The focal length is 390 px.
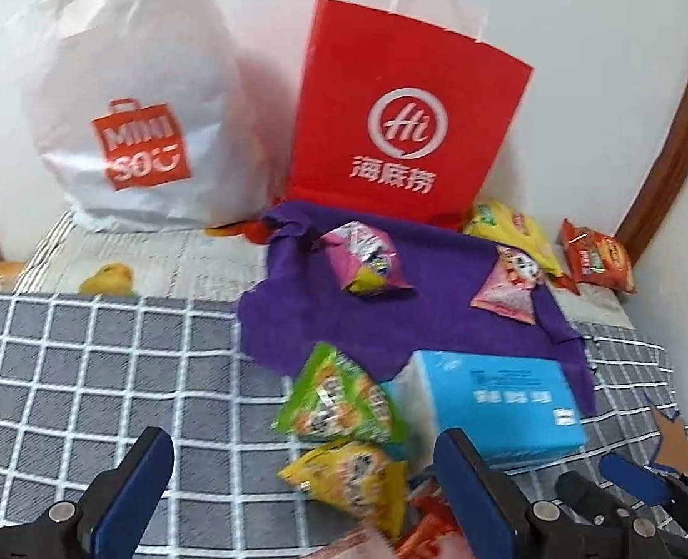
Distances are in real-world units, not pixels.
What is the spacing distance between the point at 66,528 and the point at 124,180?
1.199ft

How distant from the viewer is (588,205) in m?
0.630

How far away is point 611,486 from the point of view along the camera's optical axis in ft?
0.951

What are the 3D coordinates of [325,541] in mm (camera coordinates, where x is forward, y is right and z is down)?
(209, -8, 169)

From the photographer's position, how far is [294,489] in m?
0.232

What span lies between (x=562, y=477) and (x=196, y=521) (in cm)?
22.4

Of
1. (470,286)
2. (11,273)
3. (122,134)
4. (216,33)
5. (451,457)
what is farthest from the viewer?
(11,273)

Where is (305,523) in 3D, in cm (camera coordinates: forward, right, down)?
(21.6, -2.2, 15.9)

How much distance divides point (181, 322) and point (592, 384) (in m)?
0.436

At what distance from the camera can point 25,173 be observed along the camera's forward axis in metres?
0.445

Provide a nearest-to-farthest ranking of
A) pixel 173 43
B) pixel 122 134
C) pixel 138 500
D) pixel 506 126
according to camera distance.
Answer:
pixel 138 500 < pixel 173 43 < pixel 122 134 < pixel 506 126

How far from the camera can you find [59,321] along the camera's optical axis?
0.262 meters

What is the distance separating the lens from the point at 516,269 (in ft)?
1.379

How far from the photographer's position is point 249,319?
0.943ft

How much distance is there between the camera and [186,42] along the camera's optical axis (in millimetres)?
258

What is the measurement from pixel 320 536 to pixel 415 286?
0.929ft

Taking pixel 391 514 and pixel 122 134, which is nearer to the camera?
pixel 391 514

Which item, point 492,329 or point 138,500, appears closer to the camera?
point 138,500

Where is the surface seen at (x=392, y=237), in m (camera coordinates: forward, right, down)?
(0.468, 0.059, -0.051)

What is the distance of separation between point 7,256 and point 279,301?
63.4 cm

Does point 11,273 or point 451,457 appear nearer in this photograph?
point 451,457

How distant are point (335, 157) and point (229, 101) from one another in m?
0.137

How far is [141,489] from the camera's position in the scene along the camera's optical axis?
0.243 ft
